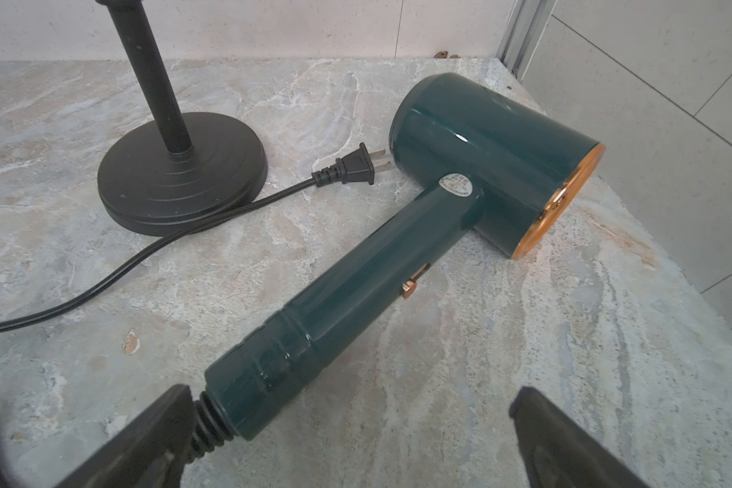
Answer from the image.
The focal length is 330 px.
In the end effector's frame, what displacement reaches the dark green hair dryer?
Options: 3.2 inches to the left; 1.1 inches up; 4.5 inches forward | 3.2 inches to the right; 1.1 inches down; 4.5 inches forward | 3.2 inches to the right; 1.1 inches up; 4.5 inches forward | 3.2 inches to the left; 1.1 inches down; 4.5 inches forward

3.2 inches to the right; 1.1 inches up; 4.5 inches forward

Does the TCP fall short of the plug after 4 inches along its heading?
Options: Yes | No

Yes

